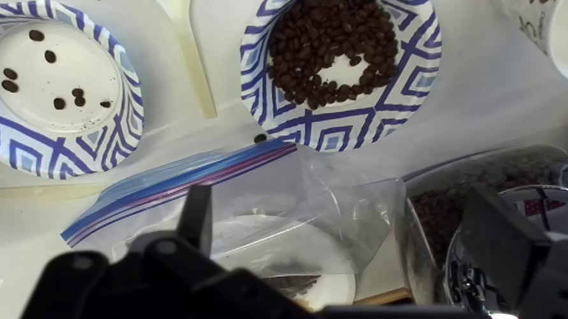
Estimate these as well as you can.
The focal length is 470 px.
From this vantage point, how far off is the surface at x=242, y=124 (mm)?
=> 409 mm
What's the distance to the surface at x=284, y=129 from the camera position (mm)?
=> 376 mm
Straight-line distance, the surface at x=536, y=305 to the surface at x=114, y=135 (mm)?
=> 337 mm
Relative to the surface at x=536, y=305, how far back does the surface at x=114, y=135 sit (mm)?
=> 277 mm
